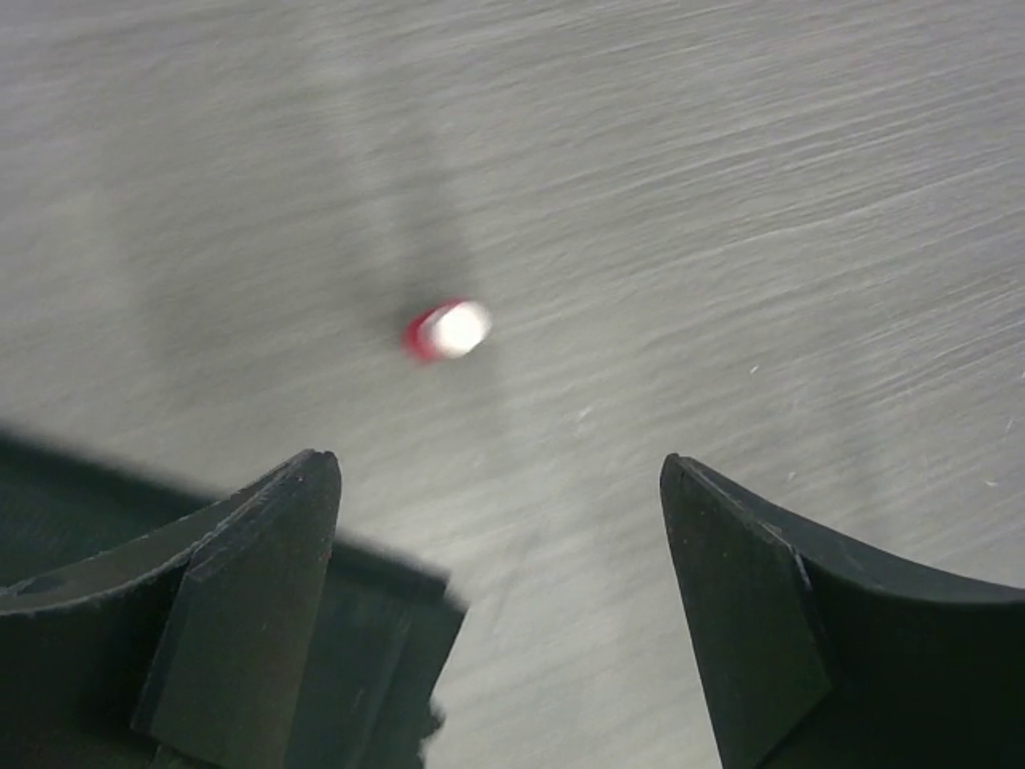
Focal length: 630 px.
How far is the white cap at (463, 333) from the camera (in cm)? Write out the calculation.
Real size ≈ 1.6 cm
Edge pixels: (445, 310), (475, 347)
Size in pixels = √((475 − 445)² + (347 − 310)²) = 48 px
Distance = focal length × real size / size in pixels = 630 × 1.6 / 48 = 21.0 cm
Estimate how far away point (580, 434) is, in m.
0.31
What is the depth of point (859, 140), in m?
0.34
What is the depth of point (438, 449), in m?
0.29
